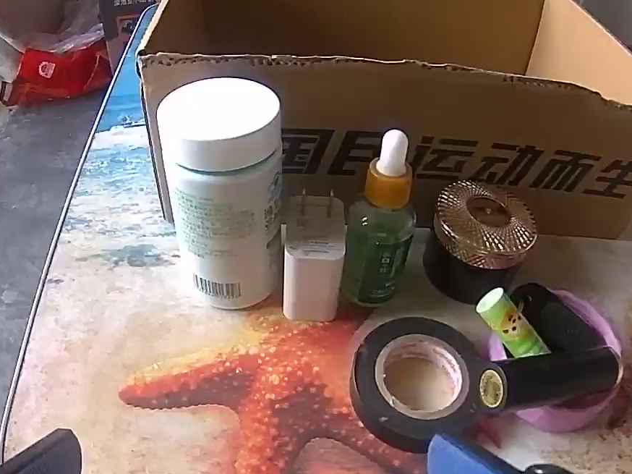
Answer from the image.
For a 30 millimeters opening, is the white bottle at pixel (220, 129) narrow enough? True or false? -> False.
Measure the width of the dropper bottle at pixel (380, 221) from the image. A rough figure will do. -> roughly 33 millimeters
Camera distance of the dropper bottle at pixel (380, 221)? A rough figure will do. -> Maybe 250 millimeters.
